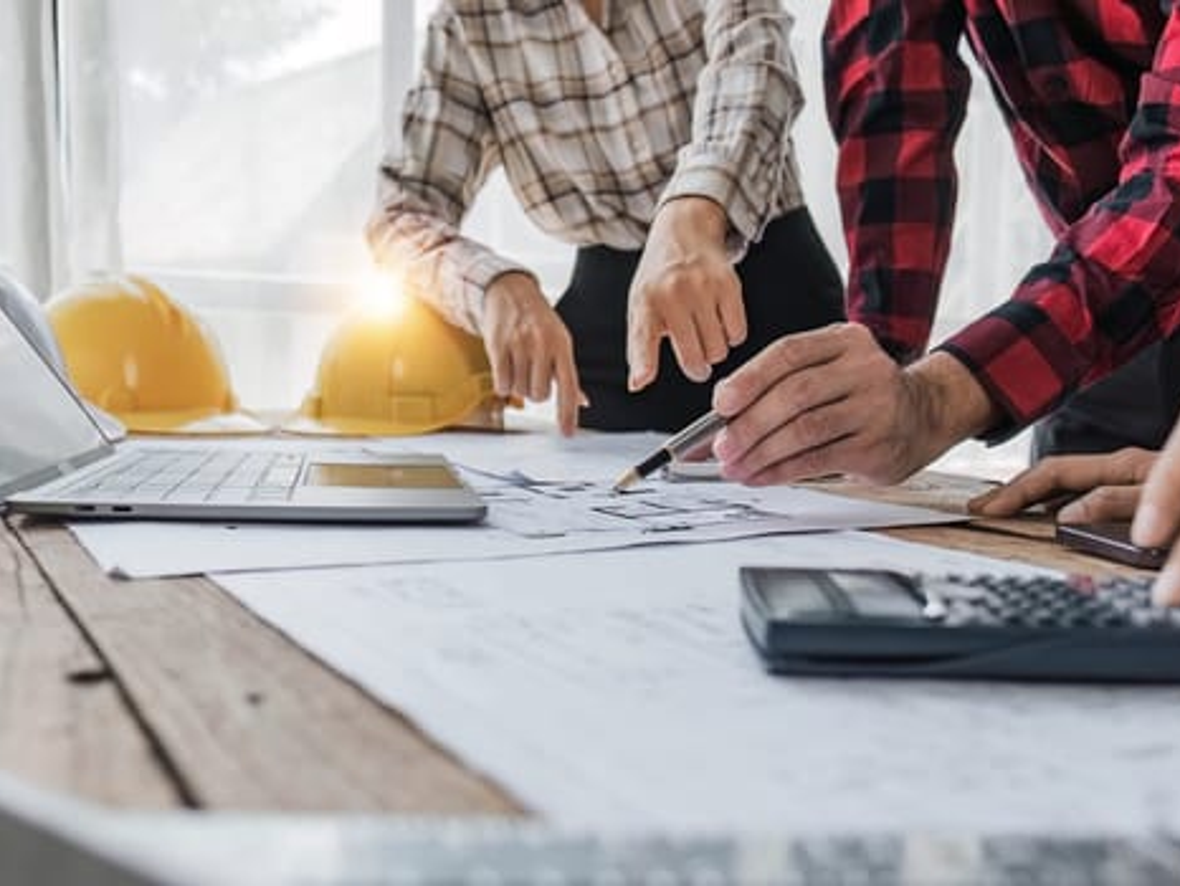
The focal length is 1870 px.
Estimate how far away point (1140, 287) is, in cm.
151.2
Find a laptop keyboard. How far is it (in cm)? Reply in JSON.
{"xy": [191, 477], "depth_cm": 138.4}
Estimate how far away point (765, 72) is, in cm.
200.3
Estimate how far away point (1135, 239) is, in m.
1.507
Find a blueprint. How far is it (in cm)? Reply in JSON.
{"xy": [520, 517], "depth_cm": 130.7}
